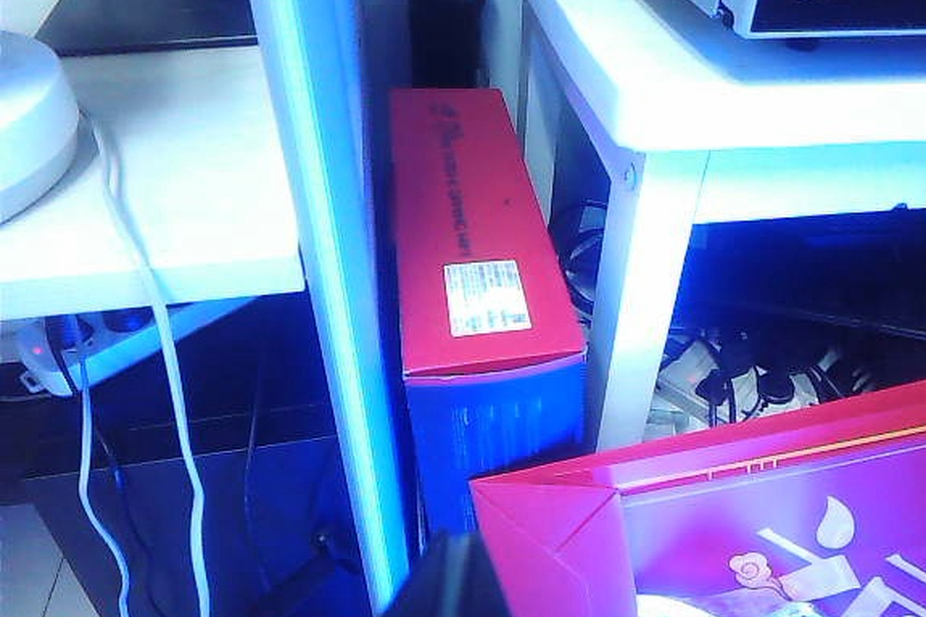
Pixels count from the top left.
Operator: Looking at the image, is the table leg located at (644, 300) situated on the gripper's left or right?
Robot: Right
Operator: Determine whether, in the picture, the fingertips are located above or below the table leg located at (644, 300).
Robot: Below
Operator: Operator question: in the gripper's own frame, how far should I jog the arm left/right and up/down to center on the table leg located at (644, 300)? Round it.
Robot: Right: 8 centimeters, then down: 18 centimeters
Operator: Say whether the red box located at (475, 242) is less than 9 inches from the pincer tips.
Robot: No
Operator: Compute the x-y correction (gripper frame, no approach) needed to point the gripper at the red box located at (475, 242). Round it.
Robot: Left: 3 centimeters, then down: 17 centimeters
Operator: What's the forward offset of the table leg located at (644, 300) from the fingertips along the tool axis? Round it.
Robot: 33 centimeters
